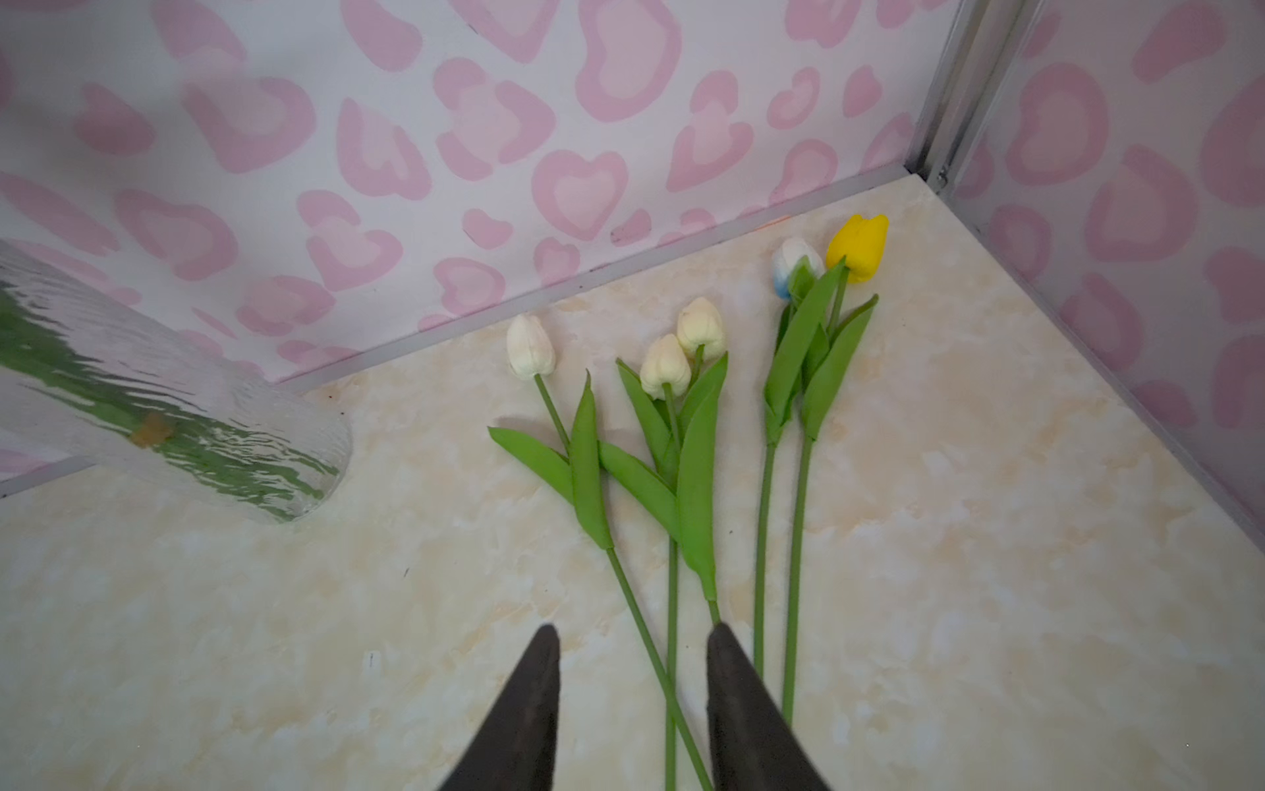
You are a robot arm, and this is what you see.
Input: A puck slides from the vase horizontally toward the left border of the image. Will it go over the image's central vertical line?
Output: No.
Input: Which of the yellow tulip at (858, 242) or the vase could be slid left, as the camera sees it, without getting any closer to the other?
Output: The vase.
Input: If you cut the photo in half but wanted to keep the yellow tulip at (858, 242), which half would you keep, left or right?
Output: Right.
